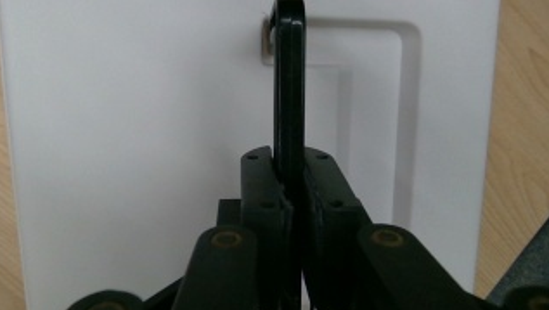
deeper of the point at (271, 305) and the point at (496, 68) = The point at (496, 68).
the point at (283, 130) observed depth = 9.2 cm.
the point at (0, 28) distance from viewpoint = 16.7 cm.
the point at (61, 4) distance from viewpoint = 17.0 cm.
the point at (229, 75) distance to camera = 18.9 cm.
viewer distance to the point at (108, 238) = 18.6 cm.
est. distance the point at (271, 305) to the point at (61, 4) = 17.0 cm.
